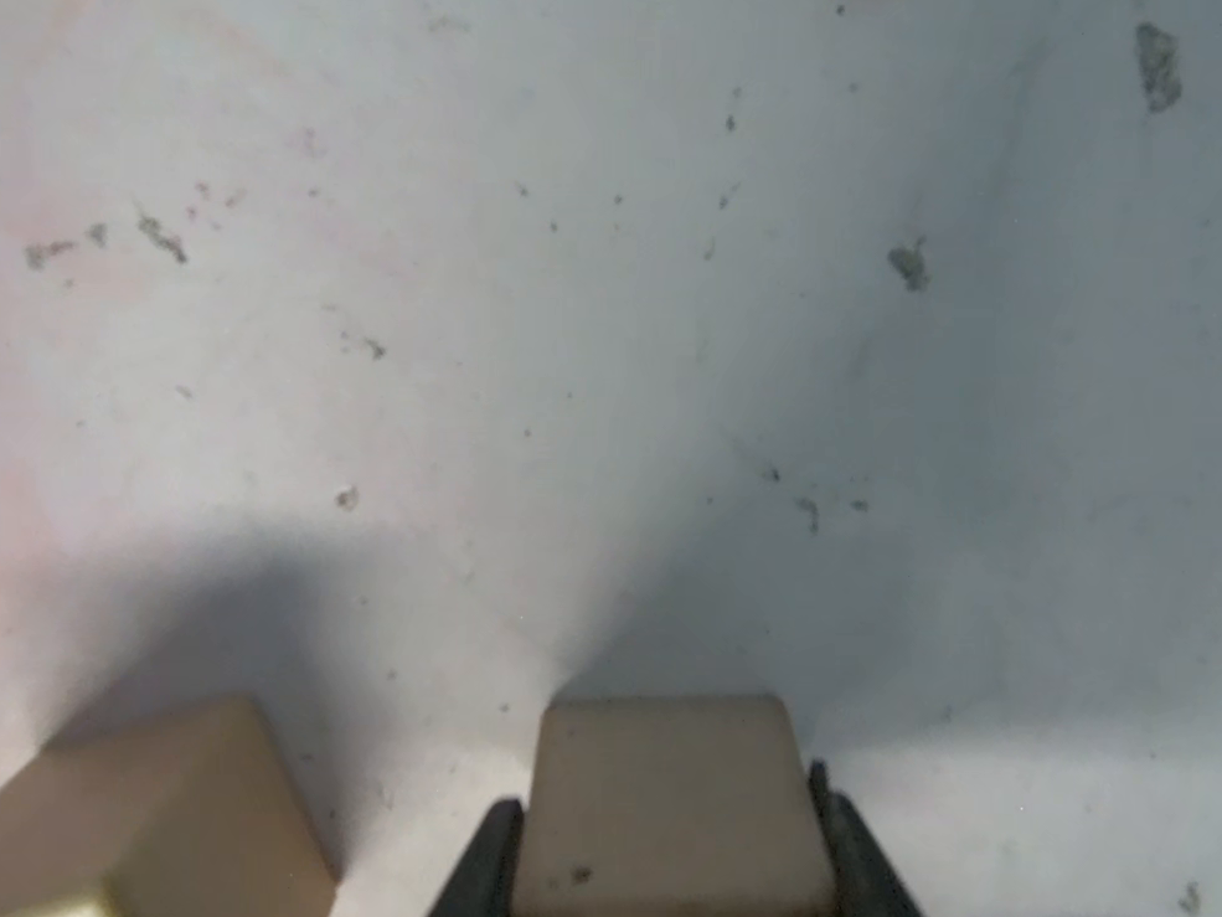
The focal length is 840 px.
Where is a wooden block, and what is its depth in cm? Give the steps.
Pixel: (674, 882)
Opposite edges: (514, 884), (834, 884)
Apparent size = 834 − 514 = 320 px
Real size ≈ 2.9 cm
Distance from the camera = focal length × real size ÷ apparent size = 840 × 2.9 ÷ 320 = 7.6 cm
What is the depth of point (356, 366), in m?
0.094
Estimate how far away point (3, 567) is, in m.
0.098
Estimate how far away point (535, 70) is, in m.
0.088
